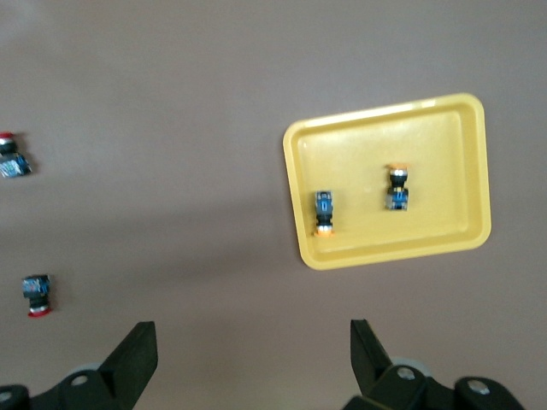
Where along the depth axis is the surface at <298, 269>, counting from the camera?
Around 62.7 centimetres.

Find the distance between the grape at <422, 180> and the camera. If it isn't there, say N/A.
N/A

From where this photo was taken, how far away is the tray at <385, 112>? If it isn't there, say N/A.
Around 55.4 centimetres.

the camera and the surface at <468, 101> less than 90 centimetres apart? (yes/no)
Yes.

